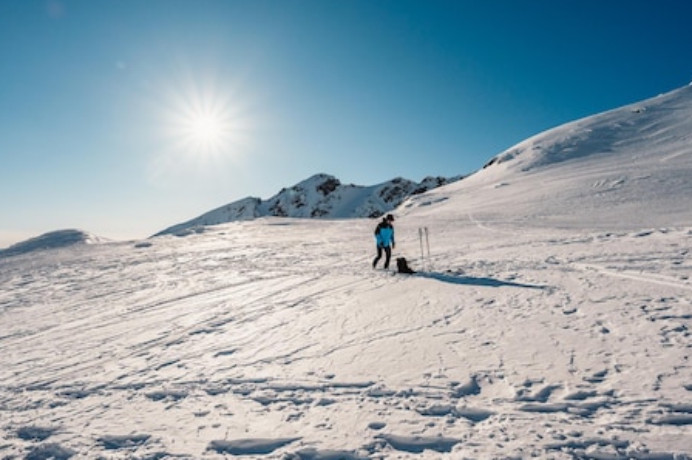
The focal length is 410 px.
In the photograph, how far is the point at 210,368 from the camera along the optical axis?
6988 mm

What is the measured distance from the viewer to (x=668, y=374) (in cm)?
566

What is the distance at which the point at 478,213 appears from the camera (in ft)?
105

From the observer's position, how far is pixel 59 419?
558 centimetres

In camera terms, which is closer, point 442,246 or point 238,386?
point 238,386

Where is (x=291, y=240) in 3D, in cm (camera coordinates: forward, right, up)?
(2899, -399, -71)

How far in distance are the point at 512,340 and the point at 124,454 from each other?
6.08 metres

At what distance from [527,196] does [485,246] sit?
17.5m

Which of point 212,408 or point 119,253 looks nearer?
point 212,408

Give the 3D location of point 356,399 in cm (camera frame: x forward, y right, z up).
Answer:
(554, 11, -224)

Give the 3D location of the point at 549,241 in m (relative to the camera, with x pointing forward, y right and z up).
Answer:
(18.74, 8.86, -0.50)

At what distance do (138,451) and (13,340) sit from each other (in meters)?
7.74

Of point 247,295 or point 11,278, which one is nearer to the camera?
point 247,295

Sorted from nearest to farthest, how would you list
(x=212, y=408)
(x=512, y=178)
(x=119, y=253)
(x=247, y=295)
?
(x=212, y=408)
(x=247, y=295)
(x=119, y=253)
(x=512, y=178)

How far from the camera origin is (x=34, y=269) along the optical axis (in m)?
22.3

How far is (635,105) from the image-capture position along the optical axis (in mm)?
63267

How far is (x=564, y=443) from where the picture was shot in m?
4.36

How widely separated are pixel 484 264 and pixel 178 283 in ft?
37.6

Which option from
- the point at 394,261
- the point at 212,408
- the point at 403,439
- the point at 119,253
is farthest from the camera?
the point at 119,253

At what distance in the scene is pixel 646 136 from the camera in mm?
48702

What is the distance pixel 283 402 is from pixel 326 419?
0.78m

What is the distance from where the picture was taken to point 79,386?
6.64 m

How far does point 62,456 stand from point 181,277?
12.7 meters
